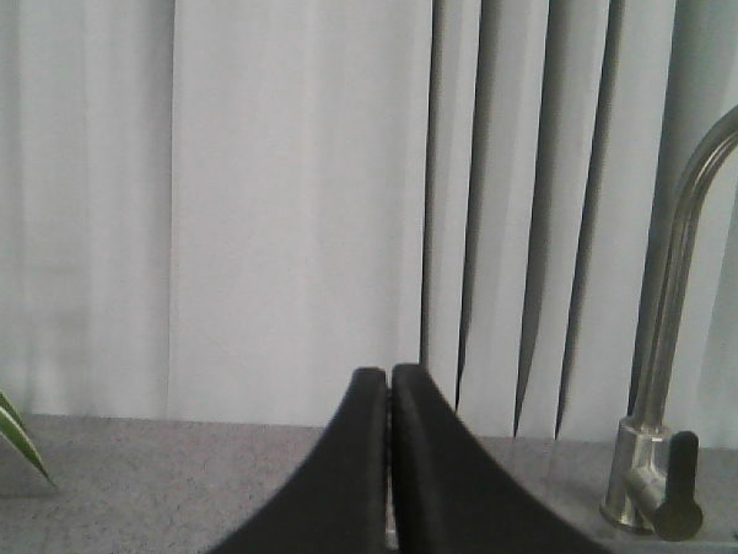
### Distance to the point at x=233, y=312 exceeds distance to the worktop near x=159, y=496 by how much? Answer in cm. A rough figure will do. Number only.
10

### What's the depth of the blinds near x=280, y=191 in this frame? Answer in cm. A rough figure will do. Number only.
61

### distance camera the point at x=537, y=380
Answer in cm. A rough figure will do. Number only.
68

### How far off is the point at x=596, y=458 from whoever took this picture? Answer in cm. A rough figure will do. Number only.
60

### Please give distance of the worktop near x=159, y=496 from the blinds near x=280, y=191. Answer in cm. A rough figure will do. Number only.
30

